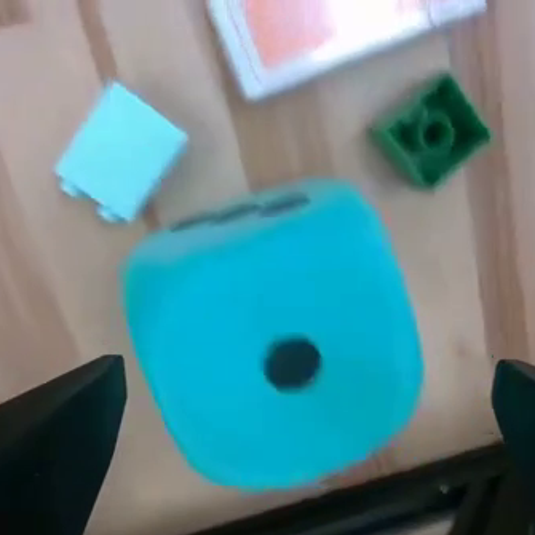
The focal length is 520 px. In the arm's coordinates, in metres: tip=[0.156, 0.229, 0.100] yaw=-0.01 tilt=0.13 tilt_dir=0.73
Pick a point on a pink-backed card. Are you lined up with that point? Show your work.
Pink-backed card: pixel (344, 32)
Where the gripper would land: (290, 324)
Offset right in the image ≈ 0.026 m
Offset up in the image ≈ 0.086 m
Image right, in the arm's axes = (cos(yaw), sin(yaw)) = (cos(-0.01), sin(-0.01)) = (1.000, -0.010)
Image up, in the arm's axes = (-sin(yaw), cos(yaw)) = (0.010, 1.000)
Move = offset right × image right + offset up × image up = 0.026 × (1.000, -0.010) + 0.086 × (0.010, 1.000) = (0.027, 0.086) m
Goal = tip + move = (0.156, 0.229) + (0.027, 0.086) = (0.183, 0.315) m
Length of the move = √(0.027² + 0.086²) = 0.090 m
Lined up (within 0.02 m)? 0.090 ≥ 0.02, so no
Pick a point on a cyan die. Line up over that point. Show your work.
Cyan die: pixel (272, 326)
Where the gripper would land: (290, 324)
Offset right in the image ≈ -0.005 m
Offset up in the image ≈ 0.000 m
Image right, in the arm's axes = (cos(yaw), sin(yaw)) = (cos(-0.01), sin(-0.01)) = (1.000, -0.010)
Image up, in the arm's axes = (-sin(yaw), cos(yaw)) = (0.010, 1.000)
Move = offset right × image right + offset up × image up = -0.005 × (1.000, -0.010) + 0.000 × (0.010, 1.000) = (-0.005, 0.000) m
Goal = tip + move = (0.156, 0.229) + (-0.005, 0.000) = (0.151, 0.229) m
Length of the move = √((-0.005)² + 0.000²) = 0.005 m
Lined up before moving (within 0.02 m)? 0.005 < 0.02, so yes
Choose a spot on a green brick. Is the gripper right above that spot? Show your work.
Green brick: pixel (431, 131)
Where the gripper would land: (290, 324)
Offset right in the image ≈ 0.063 m
Offset up in the image ≈ 0.053 m
Image right, in the arm's axes = (cos(yaw), sin(yaw)) = (cos(-0.01), sin(-0.01)) = (1.000, -0.010)
Image up, in the arm's axes = (-sin(yaw), cos(yaw)) = (0.010, 1.000)
Move = offset right × image right + offset up × image up = 0.063 × (1.000, -0.010) + 0.053 × (0.010, 1.000) = (0.064, 0.052) m
Goal = tip + move = (0.156, 0.229) + (0.064, 0.052) = (0.220, 0.281) m
Length of the move = √(0.064² + 0.052²) = 0.082 m
Lined up (within 0.02 m)? 0.082 ≥ 0.02, so no
